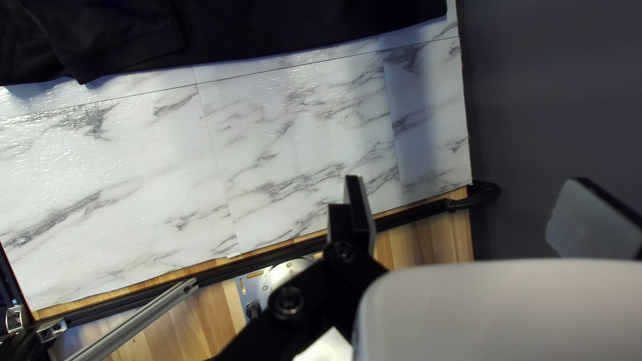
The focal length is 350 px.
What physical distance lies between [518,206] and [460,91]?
0.786ft

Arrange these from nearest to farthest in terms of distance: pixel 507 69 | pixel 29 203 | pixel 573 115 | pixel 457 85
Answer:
1. pixel 29 203
2. pixel 573 115
3. pixel 507 69
4. pixel 457 85

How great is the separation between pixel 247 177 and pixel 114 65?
0.240 metres

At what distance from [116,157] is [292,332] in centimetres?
50.2

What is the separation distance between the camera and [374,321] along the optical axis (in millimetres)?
71

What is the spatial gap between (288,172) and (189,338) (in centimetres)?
32.3

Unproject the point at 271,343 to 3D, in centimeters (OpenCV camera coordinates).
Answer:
(-1.0, 4.0, 8.8)

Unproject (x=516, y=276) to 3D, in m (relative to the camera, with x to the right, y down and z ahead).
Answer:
(0.045, 0.020, 0.076)

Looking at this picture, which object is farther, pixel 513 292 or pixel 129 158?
pixel 129 158

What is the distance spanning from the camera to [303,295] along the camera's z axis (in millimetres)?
98

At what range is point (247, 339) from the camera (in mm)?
89

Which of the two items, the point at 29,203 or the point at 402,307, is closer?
the point at 402,307

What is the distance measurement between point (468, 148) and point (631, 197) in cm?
25.0

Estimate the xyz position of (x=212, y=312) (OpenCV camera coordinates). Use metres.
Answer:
(-0.164, 0.218, 0.591)

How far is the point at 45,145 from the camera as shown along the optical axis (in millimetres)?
478

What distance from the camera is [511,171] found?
0.647 metres

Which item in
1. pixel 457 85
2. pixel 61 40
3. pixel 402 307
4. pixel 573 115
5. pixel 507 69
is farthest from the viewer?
pixel 457 85

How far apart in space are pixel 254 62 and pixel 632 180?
0.555 metres

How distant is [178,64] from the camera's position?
50.5 cm

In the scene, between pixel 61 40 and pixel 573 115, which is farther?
pixel 573 115

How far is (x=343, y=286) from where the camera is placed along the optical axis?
98 mm

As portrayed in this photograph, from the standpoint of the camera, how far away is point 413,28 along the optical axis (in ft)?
1.966

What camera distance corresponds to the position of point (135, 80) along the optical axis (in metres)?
0.496
